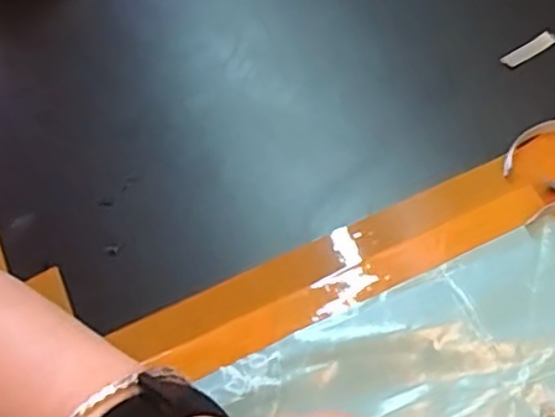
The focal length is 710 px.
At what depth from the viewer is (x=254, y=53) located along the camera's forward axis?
0.437 meters

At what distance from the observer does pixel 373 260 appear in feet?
1.201

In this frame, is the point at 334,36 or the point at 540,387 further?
the point at 334,36

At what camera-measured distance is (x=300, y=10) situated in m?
0.444

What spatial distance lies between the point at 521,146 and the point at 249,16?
0.189 metres

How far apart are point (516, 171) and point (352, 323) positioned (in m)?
0.124

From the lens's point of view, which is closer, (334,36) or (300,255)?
(300,255)

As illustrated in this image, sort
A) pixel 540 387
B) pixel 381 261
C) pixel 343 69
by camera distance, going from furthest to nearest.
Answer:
pixel 343 69
pixel 381 261
pixel 540 387

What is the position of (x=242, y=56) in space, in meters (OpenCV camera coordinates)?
(-0.020, -0.094, 0.439)

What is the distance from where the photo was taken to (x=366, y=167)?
38.9 centimetres

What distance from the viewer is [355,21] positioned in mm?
438

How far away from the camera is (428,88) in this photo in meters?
0.415

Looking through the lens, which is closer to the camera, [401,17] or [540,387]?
[540,387]

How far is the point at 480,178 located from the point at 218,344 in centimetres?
16.4

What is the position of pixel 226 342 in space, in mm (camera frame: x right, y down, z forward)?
(-23, 64, 351)

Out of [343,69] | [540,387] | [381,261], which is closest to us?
[540,387]

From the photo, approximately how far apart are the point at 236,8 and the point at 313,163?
132 mm

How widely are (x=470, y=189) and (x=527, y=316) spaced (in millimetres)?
75

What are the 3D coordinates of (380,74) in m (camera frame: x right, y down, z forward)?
(0.062, -0.080, 0.419)

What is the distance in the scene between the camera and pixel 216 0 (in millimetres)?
469

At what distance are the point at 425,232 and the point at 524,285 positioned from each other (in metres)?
0.056

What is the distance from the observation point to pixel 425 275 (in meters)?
0.357

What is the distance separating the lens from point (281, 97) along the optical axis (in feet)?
1.386
